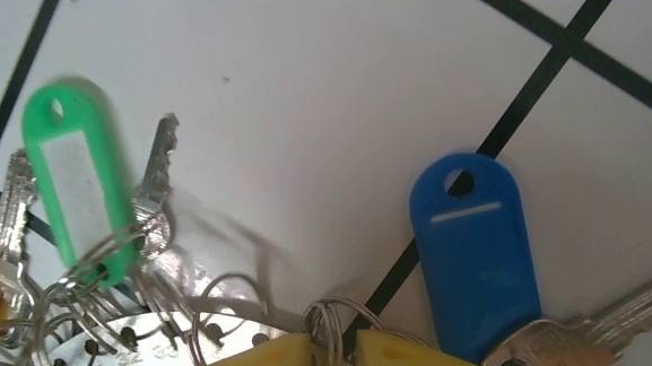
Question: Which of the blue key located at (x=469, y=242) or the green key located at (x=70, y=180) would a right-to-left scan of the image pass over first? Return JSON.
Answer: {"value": "the blue key"}

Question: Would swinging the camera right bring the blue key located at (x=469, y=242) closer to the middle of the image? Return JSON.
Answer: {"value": "yes"}

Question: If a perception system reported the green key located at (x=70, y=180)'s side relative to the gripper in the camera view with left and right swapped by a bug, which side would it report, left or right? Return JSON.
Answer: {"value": "right"}

